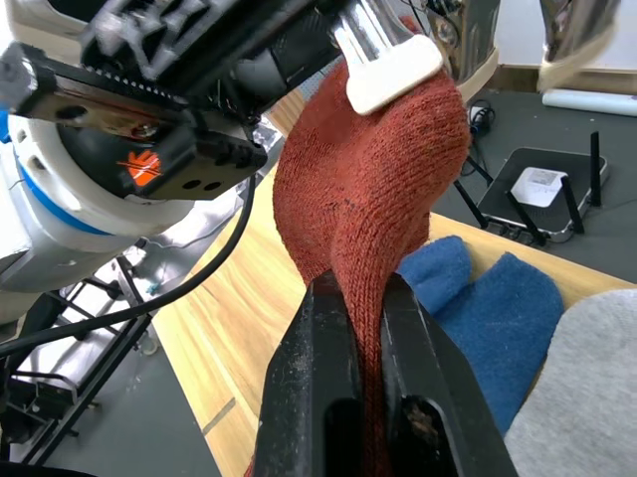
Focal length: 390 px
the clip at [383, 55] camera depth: 9.7cm
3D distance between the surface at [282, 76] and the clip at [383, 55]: 3.9cm
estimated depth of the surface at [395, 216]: 7.7cm
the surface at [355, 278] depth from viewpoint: 7.2cm
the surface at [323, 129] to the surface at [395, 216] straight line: 4.4cm
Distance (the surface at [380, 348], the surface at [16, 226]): 15.2cm
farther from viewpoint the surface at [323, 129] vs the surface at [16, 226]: the surface at [16, 226]
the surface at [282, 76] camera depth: 12.4cm
